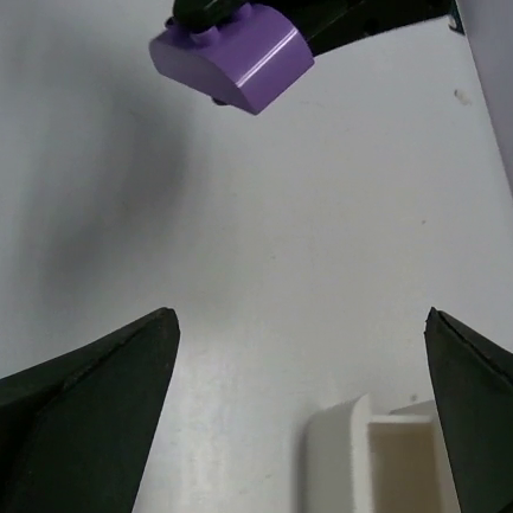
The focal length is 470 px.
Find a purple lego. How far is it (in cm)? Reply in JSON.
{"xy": [237, 56], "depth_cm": 15.7}
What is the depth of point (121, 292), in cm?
36.0
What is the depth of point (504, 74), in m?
0.69
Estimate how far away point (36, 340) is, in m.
0.32
